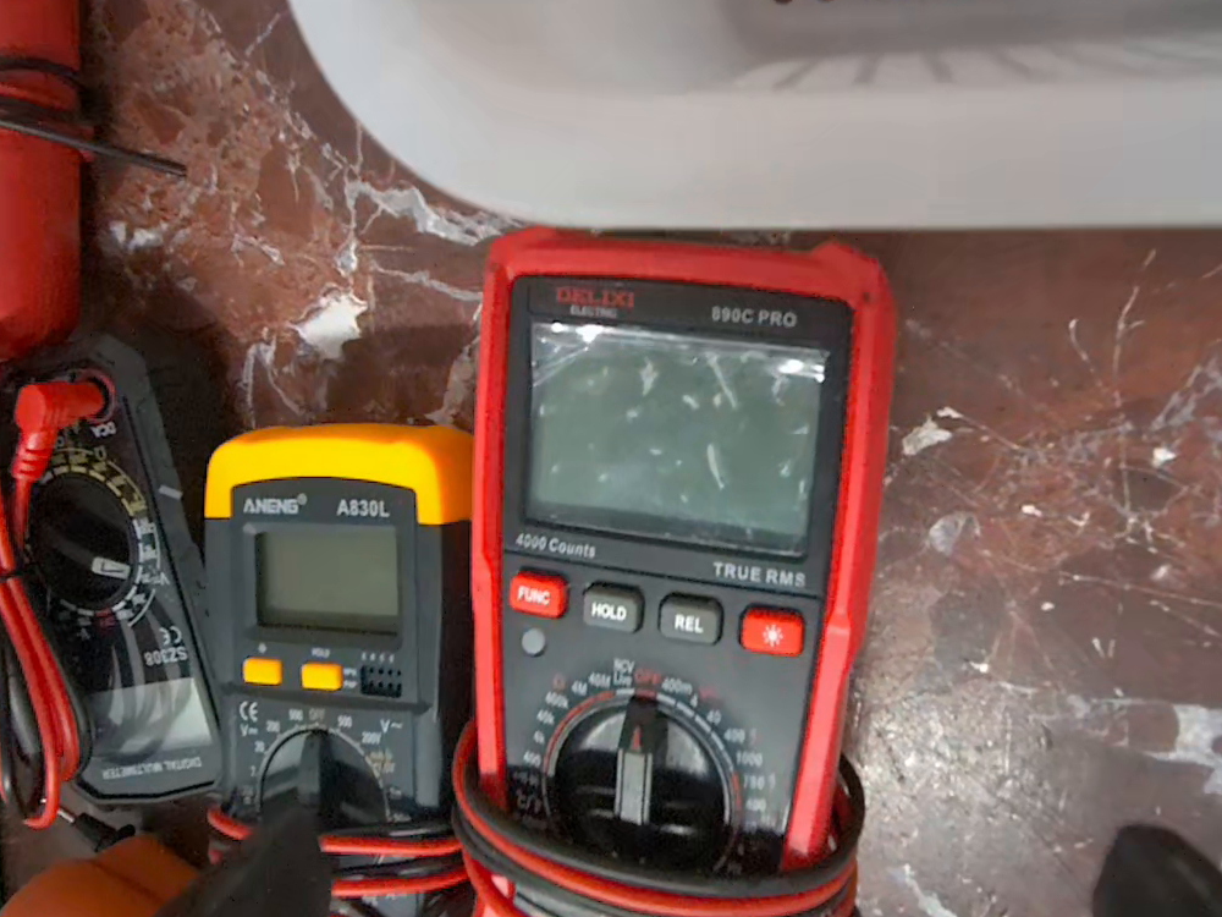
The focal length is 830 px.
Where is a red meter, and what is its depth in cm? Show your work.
Location: (687, 372)
Opposite edges: (475, 666), (847, 685)
Span in the image = sqrt((847 - 475)**2 + (685 - 666)**2) = 372 px
True span ~ 7.5 cm
Depth = focal length * true span / span in the image = 830 * 7.5 / 372 = 16.7 cm
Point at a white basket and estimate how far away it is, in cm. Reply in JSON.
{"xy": [622, 92], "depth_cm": 9.5}
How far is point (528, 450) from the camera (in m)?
0.164
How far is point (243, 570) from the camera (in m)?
0.201
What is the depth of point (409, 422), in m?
0.223
